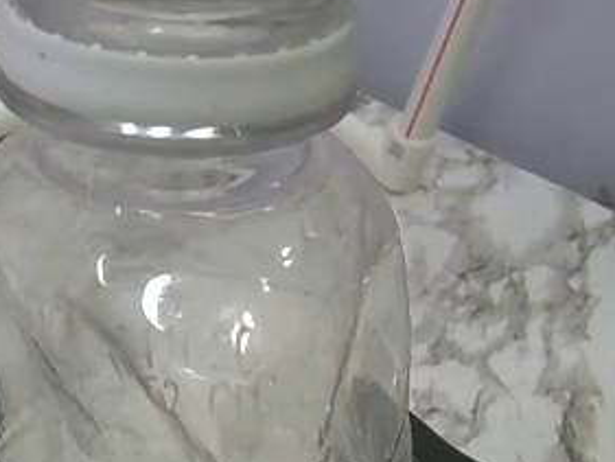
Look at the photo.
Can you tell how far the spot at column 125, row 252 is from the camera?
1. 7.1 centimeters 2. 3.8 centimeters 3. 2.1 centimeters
1
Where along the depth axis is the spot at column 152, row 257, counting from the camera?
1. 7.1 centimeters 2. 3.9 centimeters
1
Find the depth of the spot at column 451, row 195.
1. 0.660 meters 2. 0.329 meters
1
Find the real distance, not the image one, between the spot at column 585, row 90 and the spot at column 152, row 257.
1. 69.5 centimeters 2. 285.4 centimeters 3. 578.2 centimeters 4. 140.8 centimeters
1
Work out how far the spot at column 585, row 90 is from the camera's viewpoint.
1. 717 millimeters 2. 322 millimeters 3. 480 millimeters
1
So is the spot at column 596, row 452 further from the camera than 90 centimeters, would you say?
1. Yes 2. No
2
